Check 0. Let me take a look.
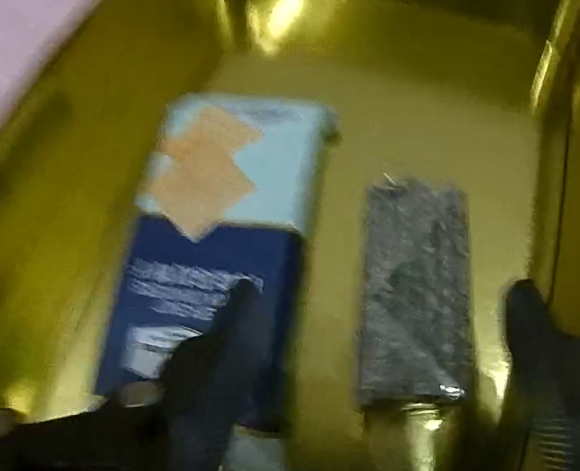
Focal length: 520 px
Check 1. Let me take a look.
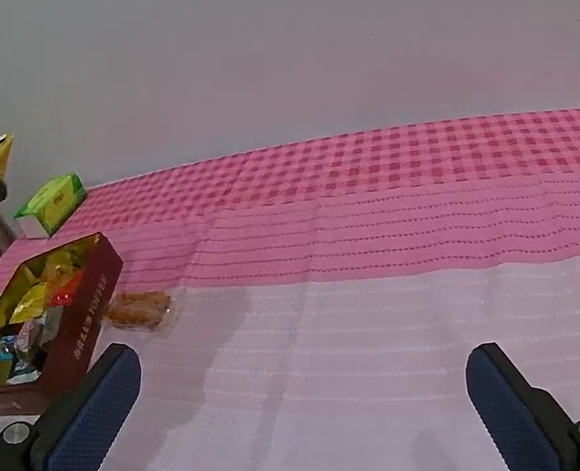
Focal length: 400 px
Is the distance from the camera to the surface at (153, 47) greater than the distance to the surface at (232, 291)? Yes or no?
yes
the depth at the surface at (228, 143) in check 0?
The camera is separated from the surface at (228, 143) in check 0 by 6.8 inches.
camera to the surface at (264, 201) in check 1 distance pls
The surface at (264, 201) in check 1 sits 19.7 inches from the camera.
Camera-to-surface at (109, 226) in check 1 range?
From the lens, the surface at (109, 226) in check 1 is about 23.9 inches away.
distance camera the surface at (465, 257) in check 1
Relative to the camera, the surface at (465, 257) in check 1 sits at a depth of 12.8 inches.
